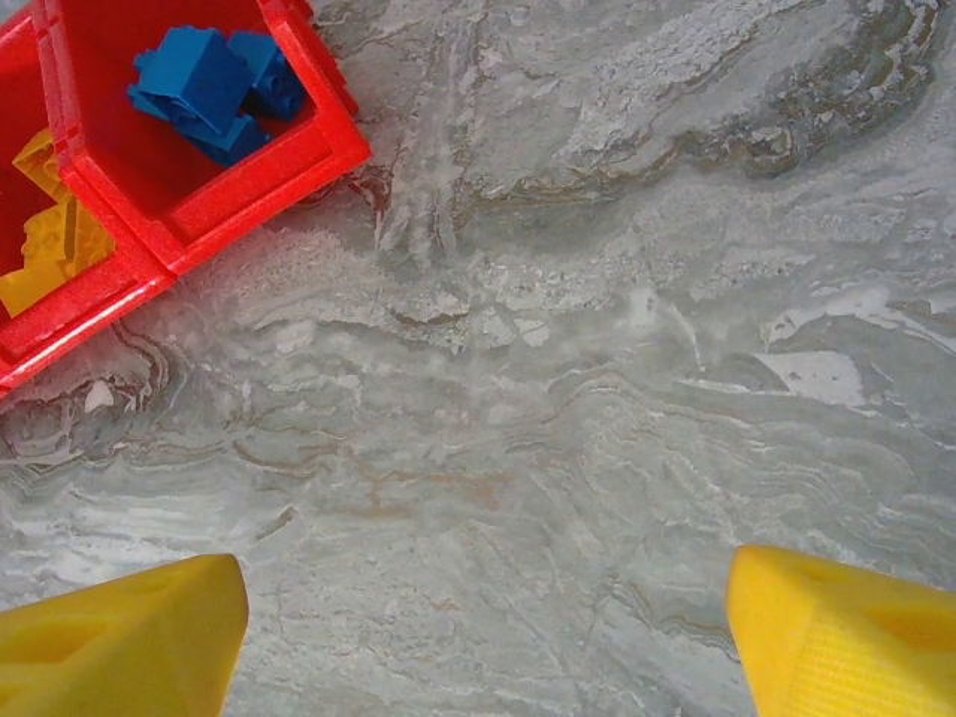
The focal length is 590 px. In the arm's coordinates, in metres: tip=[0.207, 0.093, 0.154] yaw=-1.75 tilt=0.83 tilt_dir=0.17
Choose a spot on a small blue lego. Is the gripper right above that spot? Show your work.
Small blue lego: at (277, 96)
Spot straight below the gripper: (619, 565)
Error right in the image ~ -0.157 m
Error up in the image ~ 0.247 m
Image right, in the arm's axes = (cos(yaw), sin(yaw)) = (cos(-1.75), sin(-1.75)) = (-0.178, -0.984)
Image up, in the arm's axes = (-sin(yaw), cos(yaw)) = (0.984, -0.178)
Move = error right * image right + error up * image up = -0.157 * (-0.178, -0.984) + 0.247 * (0.984, -0.178) = (0.271, 0.111) m
New position = tip + move = (0.207, 0.093) + (0.271, 0.111) = (0.478, 0.204) m
Distance to move = sqrt(0.271**2 + 0.111**2) = 0.293 m
Lined up (within 0.02 m)? 0.293 >= 0.02, so no
